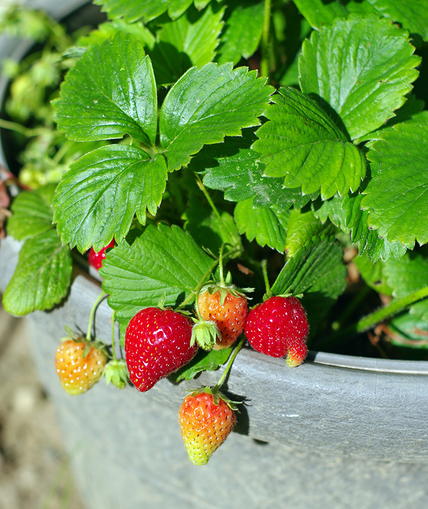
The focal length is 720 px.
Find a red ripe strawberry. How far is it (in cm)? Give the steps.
Position in the image: (157, 346)
Opposite edges: (135, 386), (174, 311)
Size in pixels = √((174 - 135)² + (386 - 311)²) = 85 px
Actual size ≈ 3.5 cm
Distance from the camera = focal length × actual size / size in pixels = 720 × 3.5 / 85 = 29.6 cm
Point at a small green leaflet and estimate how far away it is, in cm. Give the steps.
Position in the image: (358, 71)
Opposite edges: (310, 37), (403, 102)
Size in pixels = √((403 - 310)² + (102 - 37)²) = 113 px
Actual size ≈ 5.5 cm
Distance from the camera = focal length × actual size / size in pixels = 720 × 5.5 / 113 = 35.0 cm
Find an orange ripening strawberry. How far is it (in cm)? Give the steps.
Position in the image: (205, 424)
Opposite edges: (197, 464), (209, 389)
Size in pixels = √((209 - 197)² + (464 - 389)²) = 76 px
Actual size ≈ 3.2 cm
Distance from the camera = focal length × actual size / size in pixels = 720 × 3.2 / 76 = 30.3 cm
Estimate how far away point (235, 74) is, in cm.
31.9
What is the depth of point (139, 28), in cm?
39.6
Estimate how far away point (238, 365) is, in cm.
31.2
